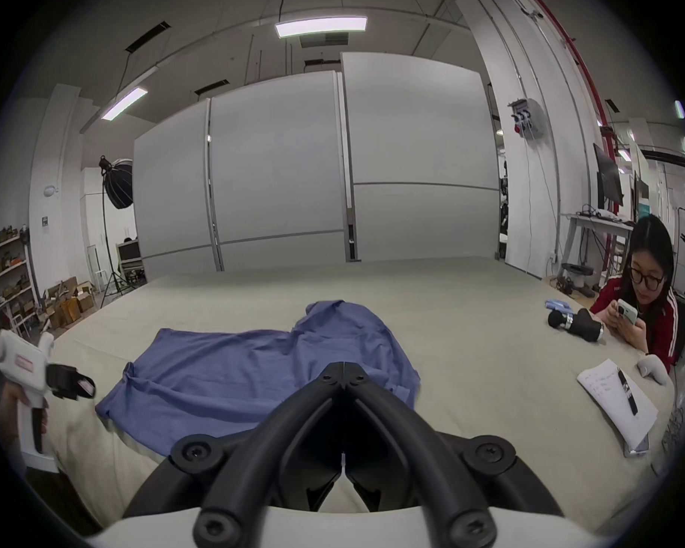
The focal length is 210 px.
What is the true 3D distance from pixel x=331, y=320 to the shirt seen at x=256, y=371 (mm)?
~212 millimetres
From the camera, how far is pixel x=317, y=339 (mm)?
~427 millimetres
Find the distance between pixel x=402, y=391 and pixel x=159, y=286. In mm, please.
~1262 millimetres
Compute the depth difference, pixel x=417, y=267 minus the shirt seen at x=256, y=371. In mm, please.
~566 millimetres
